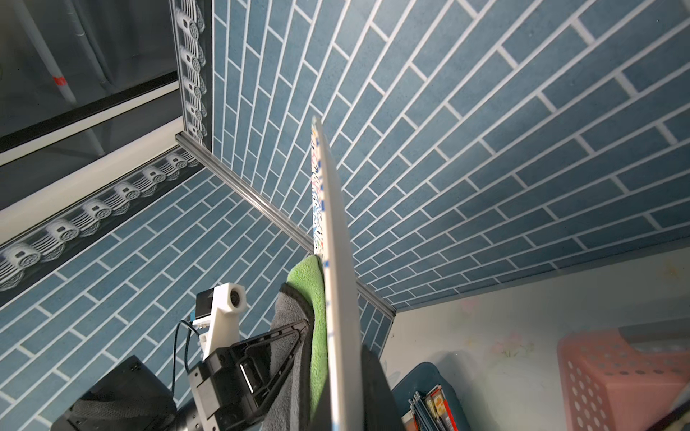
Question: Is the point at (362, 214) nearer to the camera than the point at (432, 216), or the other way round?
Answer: I'd say the point at (432, 216).

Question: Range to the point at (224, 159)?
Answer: Roughly 787 millimeters from the viewpoint.

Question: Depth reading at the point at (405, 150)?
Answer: I'd say 486 millimeters.

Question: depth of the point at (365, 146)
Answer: I'd say 522 millimeters.

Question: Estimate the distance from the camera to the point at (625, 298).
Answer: Estimated at 366 millimeters.

